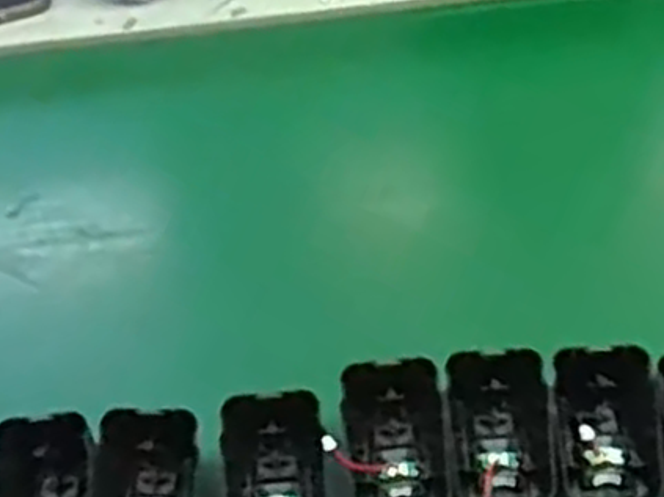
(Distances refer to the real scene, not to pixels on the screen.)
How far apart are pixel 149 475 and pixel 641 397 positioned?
22.0 centimetres

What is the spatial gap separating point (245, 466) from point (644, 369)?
0.180 meters

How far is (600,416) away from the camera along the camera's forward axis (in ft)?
1.648

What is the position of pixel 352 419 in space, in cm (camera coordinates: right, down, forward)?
(0.9, 7.7, 50.0)

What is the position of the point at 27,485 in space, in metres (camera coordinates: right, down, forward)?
(-0.136, 0.106, 0.490)

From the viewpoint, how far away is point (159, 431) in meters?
0.483

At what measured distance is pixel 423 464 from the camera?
0.508m

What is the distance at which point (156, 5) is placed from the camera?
2.437ft

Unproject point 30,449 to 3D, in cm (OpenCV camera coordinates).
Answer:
(-13.3, 8.9, 48.6)

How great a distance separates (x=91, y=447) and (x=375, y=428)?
0.127 m

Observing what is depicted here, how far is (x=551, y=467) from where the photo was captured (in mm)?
490

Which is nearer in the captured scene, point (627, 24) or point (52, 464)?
point (52, 464)

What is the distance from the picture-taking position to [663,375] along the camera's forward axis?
0.491 m

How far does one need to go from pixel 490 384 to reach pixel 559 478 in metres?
0.050

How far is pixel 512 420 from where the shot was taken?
508 mm

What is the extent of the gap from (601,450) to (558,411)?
28 mm

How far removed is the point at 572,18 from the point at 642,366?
35.9cm

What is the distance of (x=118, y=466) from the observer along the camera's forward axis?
47.9 cm

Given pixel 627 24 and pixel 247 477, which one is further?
pixel 627 24

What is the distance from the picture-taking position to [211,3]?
75.1 centimetres
